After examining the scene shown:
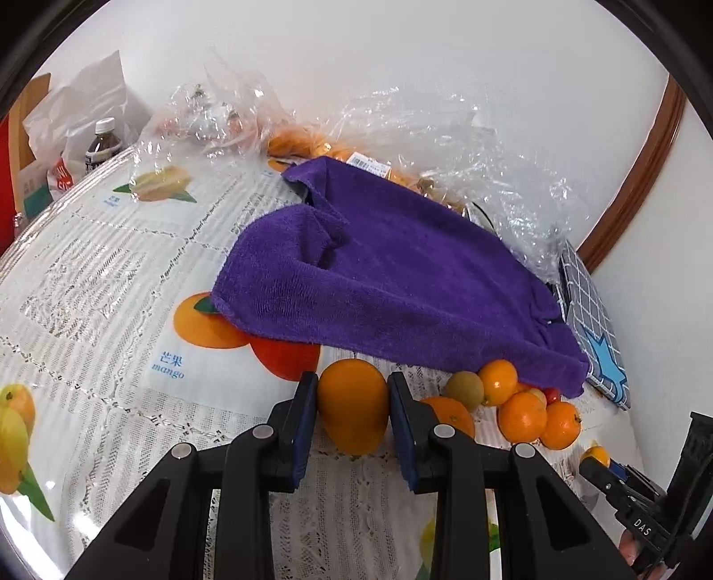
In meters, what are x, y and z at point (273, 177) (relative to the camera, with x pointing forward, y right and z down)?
(0.270, -0.086, -0.146)

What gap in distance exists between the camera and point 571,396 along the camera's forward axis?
8.98 inches

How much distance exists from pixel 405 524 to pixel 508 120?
0.589 meters

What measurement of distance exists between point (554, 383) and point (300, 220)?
279 millimetres

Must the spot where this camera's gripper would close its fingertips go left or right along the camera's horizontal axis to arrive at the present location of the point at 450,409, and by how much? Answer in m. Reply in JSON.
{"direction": "right", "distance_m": 0.049}

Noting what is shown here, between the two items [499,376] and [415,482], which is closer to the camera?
[415,482]

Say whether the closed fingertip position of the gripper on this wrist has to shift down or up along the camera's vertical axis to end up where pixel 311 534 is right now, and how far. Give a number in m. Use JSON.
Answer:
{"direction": "down", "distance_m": 0.058}

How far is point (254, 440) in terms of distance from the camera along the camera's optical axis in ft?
0.238

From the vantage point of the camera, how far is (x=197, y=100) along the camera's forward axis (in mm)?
203

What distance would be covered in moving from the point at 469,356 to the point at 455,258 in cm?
16.2

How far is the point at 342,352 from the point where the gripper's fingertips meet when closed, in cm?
3.0

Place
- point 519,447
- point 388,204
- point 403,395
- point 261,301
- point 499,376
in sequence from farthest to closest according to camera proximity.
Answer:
1. point 388,204
2. point 499,376
3. point 261,301
4. point 403,395
5. point 519,447

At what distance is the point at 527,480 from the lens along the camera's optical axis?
0.170ft

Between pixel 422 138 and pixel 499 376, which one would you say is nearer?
pixel 499 376

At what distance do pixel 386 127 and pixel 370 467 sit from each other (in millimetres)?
420

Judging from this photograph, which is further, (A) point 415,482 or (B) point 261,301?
(B) point 261,301

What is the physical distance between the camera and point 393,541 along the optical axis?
9.2 centimetres

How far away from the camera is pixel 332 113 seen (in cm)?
33.5

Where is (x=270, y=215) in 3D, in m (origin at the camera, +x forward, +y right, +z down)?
(0.151, -0.048, -0.056)

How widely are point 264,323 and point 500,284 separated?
29.7 cm

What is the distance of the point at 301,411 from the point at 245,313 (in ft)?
0.222

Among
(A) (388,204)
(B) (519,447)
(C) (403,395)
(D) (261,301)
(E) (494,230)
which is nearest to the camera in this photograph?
(B) (519,447)

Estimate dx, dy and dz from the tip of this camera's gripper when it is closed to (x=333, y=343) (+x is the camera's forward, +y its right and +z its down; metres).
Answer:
(0.026, -0.010, -0.015)

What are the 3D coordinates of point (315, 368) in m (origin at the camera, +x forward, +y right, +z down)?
(0.143, -0.020, 0.032)

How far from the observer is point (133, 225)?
0.488 ft

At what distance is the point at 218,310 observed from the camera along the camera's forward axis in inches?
5.40

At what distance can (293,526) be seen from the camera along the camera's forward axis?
85 millimetres
